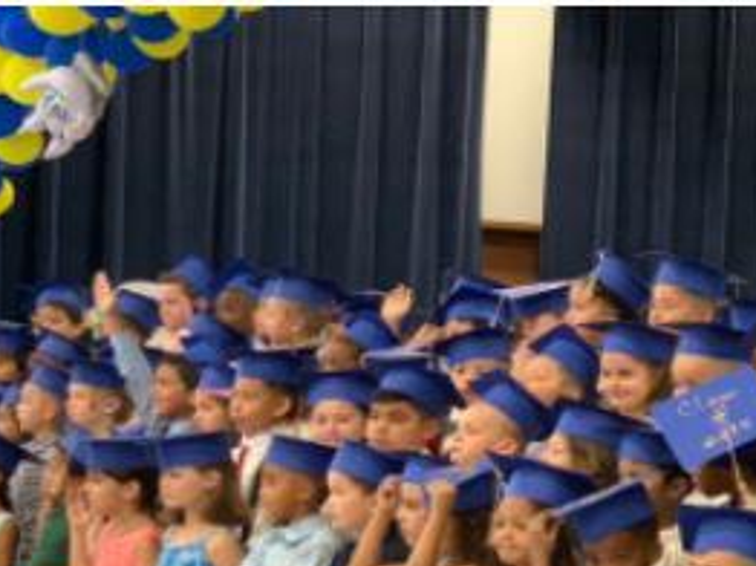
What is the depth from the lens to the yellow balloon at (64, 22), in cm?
865.6
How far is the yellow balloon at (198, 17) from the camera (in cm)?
882.0
